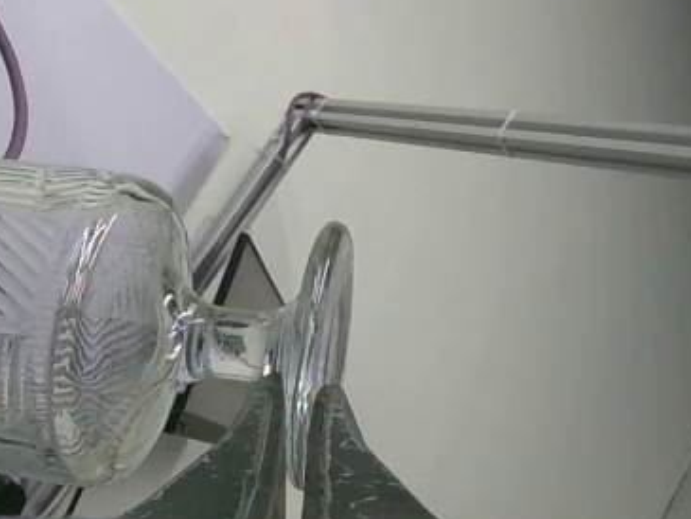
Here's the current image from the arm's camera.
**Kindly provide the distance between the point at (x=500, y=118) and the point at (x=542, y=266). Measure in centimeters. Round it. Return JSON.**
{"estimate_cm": 93}

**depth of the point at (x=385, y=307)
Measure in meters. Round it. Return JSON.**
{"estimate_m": 1.25}

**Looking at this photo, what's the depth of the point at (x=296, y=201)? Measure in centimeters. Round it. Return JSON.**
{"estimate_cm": 108}

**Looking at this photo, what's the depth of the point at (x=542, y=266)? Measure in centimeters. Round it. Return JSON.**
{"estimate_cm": 157}

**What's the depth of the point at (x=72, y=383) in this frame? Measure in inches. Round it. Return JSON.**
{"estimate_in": 5}

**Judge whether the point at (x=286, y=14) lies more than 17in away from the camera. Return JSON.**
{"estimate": true}

